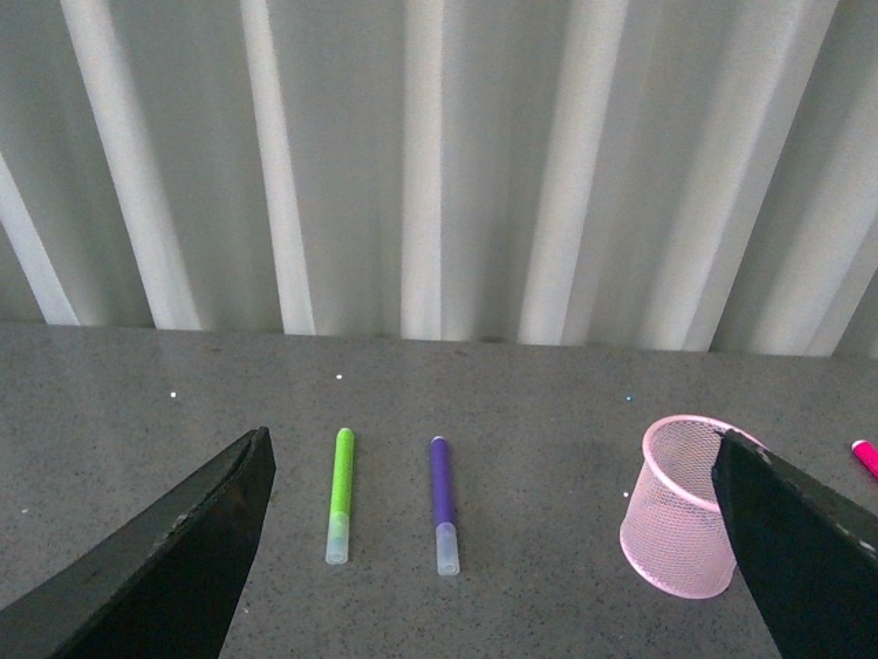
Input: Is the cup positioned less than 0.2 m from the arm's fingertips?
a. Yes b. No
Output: b
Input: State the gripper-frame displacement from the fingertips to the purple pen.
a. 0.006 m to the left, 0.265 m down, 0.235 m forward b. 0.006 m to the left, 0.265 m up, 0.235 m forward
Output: a
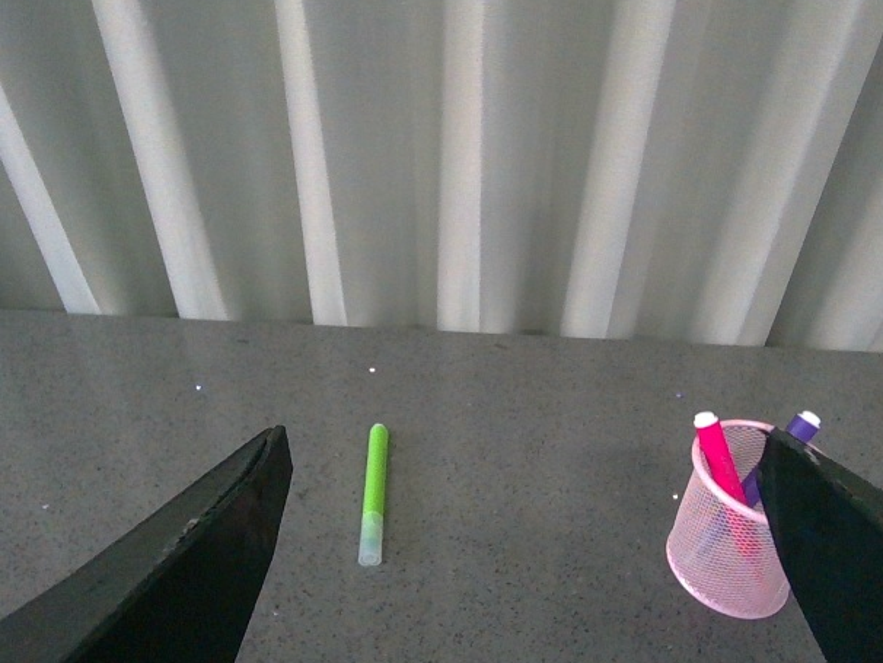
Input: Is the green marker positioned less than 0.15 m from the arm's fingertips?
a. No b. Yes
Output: a
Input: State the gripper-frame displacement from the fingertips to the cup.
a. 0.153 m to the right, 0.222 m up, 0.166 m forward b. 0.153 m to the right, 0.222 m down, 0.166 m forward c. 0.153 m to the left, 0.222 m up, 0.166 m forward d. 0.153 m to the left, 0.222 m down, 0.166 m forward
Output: b
